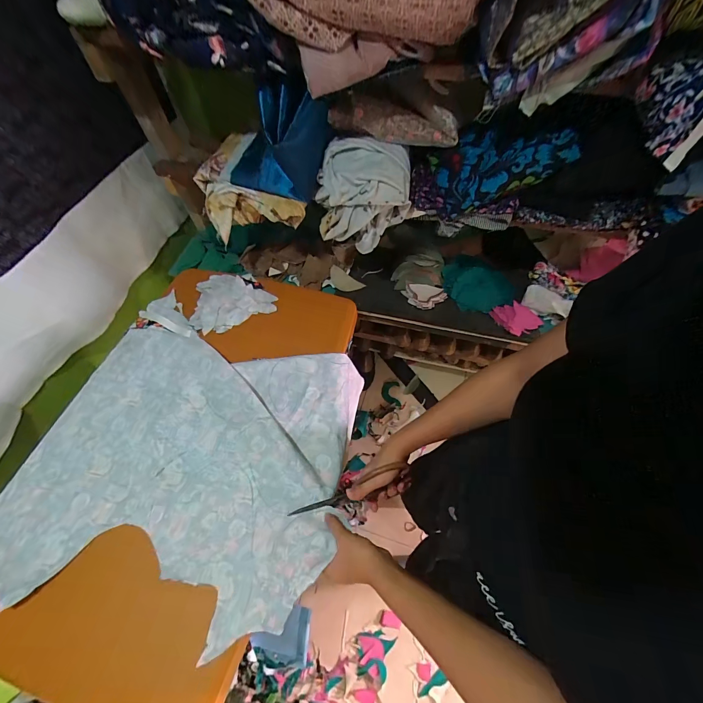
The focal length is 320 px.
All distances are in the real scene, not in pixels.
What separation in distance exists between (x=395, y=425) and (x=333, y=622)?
67.7cm

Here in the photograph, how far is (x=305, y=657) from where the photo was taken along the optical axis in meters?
0.945

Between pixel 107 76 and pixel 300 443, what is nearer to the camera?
pixel 300 443

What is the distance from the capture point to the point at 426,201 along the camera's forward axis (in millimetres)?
643

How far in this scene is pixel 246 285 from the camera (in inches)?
30.25

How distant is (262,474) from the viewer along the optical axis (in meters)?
0.531

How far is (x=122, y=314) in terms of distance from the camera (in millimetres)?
925

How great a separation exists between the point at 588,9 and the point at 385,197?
1.110 ft

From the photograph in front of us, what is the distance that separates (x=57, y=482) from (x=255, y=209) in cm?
64.8

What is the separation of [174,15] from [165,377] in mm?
607

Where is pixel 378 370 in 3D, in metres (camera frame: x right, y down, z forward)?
(0.119, 0.085, 1.400)

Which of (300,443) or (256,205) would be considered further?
(256,205)

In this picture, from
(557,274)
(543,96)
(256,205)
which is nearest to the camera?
(543,96)

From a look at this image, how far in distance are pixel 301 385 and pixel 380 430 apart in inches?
30.35

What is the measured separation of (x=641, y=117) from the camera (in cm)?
47.7

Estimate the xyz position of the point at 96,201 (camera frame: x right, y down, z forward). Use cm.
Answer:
(-63.4, -37.2, 79.1)

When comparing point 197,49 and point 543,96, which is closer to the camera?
point 543,96

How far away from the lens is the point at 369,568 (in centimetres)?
39.4

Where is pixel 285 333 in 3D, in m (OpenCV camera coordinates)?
(-0.148, -0.041, 0.715)

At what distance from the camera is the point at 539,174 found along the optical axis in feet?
1.852

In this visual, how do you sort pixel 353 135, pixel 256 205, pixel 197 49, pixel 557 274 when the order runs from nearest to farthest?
pixel 197 49 → pixel 353 135 → pixel 256 205 → pixel 557 274

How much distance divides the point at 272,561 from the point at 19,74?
960 millimetres

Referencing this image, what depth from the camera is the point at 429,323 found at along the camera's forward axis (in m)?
0.845
